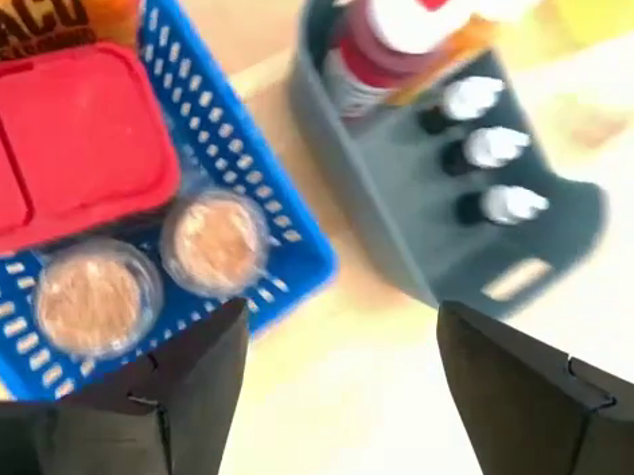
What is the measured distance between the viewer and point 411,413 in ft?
0.773

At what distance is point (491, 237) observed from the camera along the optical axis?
0.247 metres

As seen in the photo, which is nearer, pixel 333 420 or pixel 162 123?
pixel 162 123

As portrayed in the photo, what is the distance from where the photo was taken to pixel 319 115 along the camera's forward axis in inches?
6.87

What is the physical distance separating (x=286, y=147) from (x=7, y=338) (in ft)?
0.467

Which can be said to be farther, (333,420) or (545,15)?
(545,15)

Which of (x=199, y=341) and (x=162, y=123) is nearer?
(x=199, y=341)

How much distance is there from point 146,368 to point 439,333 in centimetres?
7.0

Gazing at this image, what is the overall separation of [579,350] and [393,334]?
0.128 m

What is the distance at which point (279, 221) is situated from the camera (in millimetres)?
167

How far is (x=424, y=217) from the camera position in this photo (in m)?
0.240

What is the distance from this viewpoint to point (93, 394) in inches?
2.32

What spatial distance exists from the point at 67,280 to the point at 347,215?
132 millimetres

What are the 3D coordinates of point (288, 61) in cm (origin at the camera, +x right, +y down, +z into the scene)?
(-1.5, -9.0, 22.2)

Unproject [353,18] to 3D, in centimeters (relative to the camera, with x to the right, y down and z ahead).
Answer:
(1.2, -7.5, 14.9)

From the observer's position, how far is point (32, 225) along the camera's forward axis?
11.4 cm

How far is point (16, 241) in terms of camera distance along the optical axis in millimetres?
112

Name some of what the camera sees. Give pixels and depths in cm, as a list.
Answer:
- red carton (30,141): 11.1 cm
